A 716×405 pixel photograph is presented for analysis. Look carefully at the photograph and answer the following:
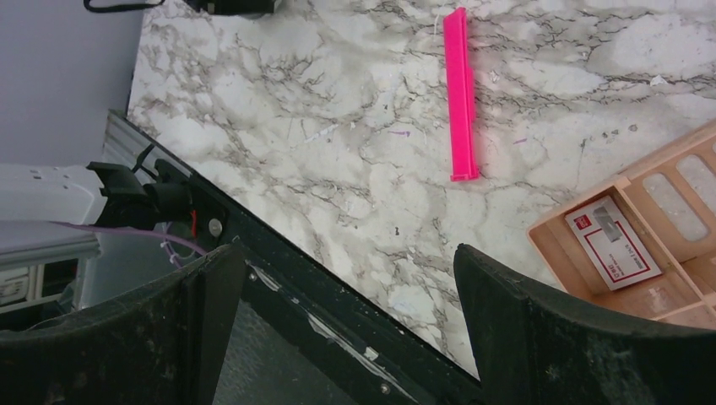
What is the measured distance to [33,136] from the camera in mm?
637

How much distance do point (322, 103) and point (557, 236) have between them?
29.4 centimetres

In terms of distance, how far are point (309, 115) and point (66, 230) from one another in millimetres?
649

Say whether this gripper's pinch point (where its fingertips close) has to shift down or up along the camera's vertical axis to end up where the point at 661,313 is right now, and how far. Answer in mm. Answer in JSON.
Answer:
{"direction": "down", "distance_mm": 56}

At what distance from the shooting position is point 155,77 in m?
0.627

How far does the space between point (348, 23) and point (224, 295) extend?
14.84 inches

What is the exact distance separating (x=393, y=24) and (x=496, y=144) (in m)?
0.169

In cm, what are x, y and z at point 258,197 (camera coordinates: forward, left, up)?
(51.8, 14.3, 1.0)

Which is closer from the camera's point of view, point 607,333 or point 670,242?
point 607,333

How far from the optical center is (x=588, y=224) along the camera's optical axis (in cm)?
29.5

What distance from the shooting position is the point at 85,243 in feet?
2.558

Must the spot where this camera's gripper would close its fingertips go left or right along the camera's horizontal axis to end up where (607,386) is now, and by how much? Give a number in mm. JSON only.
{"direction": "right", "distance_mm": 44}

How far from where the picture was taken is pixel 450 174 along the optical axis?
370mm

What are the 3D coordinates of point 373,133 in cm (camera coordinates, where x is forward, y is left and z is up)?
(41.2, -1.5, 8.0)

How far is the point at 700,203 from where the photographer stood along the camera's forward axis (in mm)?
270

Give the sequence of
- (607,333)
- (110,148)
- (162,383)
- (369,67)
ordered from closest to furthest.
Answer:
(607,333)
(162,383)
(369,67)
(110,148)

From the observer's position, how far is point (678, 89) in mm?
272

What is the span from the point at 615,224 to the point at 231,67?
1.643 feet

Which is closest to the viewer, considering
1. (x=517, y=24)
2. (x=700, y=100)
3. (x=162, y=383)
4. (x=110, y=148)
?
(x=162, y=383)

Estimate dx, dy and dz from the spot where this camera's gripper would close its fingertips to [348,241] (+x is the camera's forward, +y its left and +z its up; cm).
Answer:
(29.4, 0.9, -2.6)

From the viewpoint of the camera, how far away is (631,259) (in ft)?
0.927

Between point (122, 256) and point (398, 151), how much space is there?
2.120 ft

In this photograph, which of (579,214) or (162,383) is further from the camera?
(579,214)

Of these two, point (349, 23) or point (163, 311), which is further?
point (349, 23)

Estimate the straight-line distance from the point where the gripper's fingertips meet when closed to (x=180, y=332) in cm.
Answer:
6.9

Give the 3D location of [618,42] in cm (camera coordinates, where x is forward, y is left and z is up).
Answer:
(28.8, -20.6, 12.9)

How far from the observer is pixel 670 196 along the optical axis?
278mm
